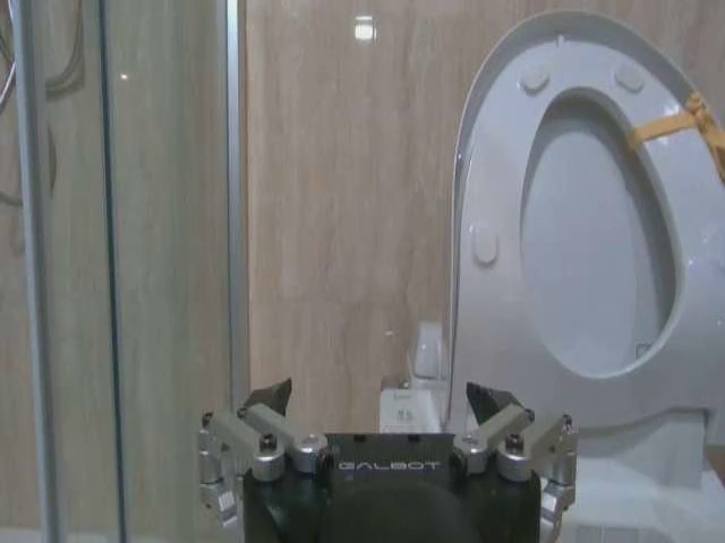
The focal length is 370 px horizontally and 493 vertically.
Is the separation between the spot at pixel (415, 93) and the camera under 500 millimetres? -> nope
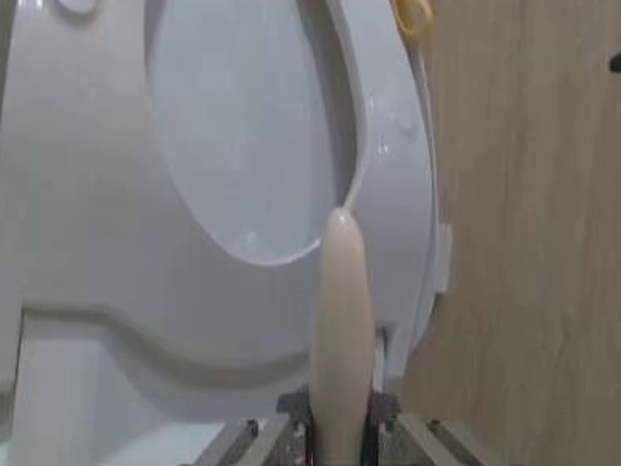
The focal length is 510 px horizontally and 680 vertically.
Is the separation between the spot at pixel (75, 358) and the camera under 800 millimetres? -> yep
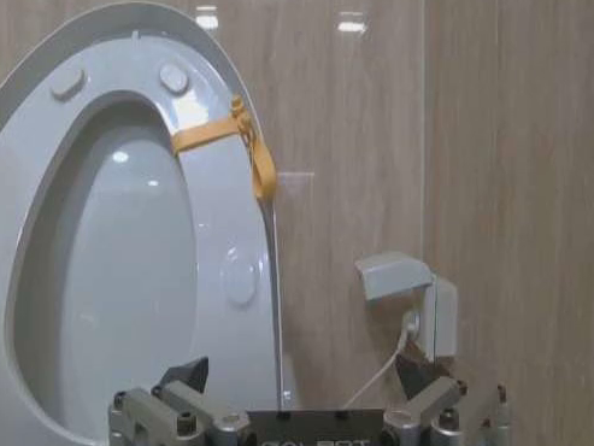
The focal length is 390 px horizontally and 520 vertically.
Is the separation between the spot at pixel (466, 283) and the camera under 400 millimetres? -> nope
